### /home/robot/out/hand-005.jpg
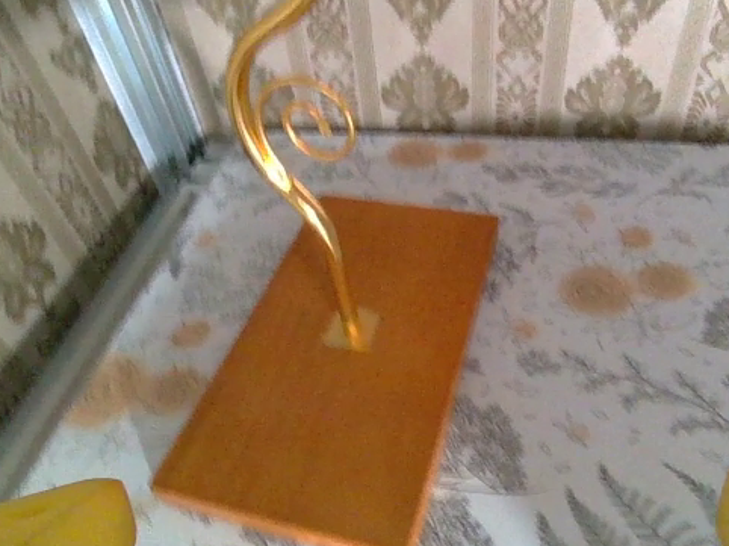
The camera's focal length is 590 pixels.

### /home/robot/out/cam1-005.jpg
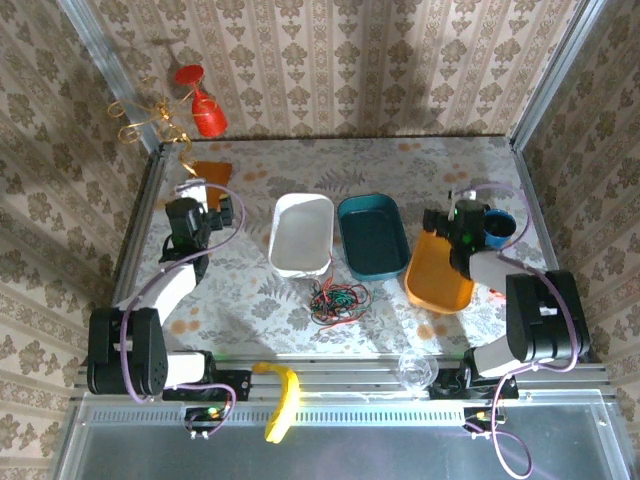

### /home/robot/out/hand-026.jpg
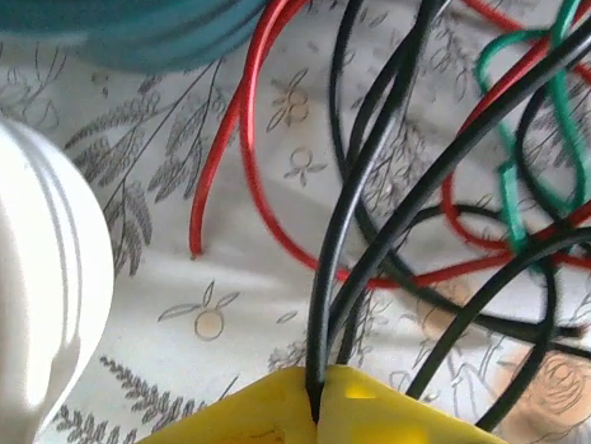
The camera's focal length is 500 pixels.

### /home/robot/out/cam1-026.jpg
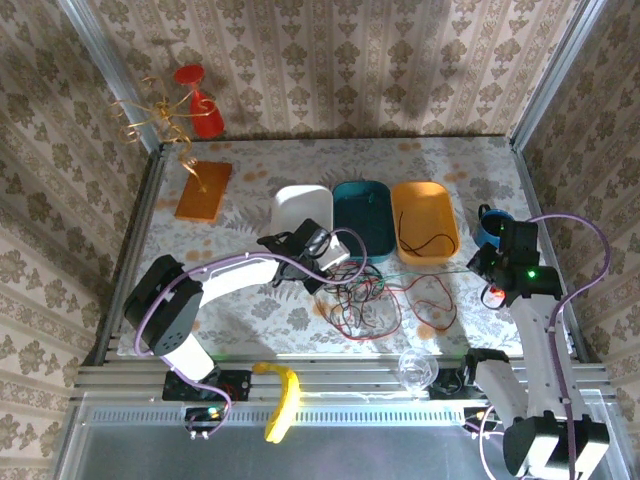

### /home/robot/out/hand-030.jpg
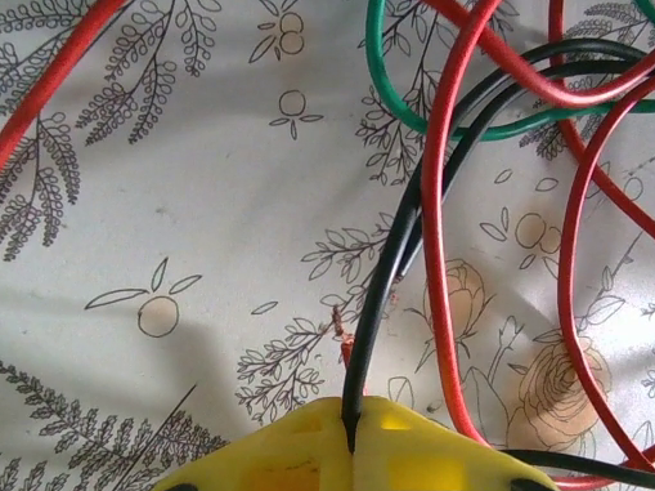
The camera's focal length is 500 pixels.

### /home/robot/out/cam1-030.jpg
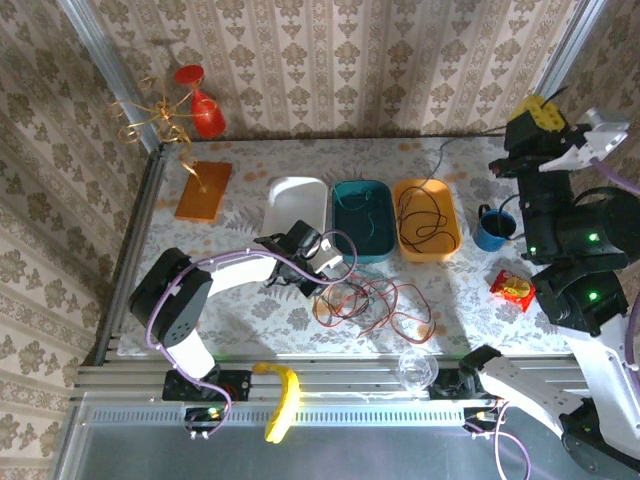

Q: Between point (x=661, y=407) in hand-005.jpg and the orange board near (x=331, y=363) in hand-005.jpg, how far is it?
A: Roughly 16.4 cm.
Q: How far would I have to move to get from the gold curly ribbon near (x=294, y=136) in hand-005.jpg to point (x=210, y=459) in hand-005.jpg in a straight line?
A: Roughly 27.7 cm.
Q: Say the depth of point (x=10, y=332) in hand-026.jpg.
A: Roughly 6.7 cm.
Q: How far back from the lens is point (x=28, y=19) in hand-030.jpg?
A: Roughly 9.5 cm.
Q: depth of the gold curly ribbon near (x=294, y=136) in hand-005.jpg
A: Roughly 47.0 cm.
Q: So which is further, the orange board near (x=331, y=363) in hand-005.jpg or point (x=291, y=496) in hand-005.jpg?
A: The orange board near (x=331, y=363) in hand-005.jpg.
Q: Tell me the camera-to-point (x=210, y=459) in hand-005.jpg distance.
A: Roughly 27.0 cm.
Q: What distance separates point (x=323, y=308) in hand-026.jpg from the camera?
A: Roughly 8.3 cm.
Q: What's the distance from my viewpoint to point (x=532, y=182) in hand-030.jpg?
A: Roughly 12.0 cm.
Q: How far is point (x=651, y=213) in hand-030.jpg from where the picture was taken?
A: Roughly 12.8 cm.
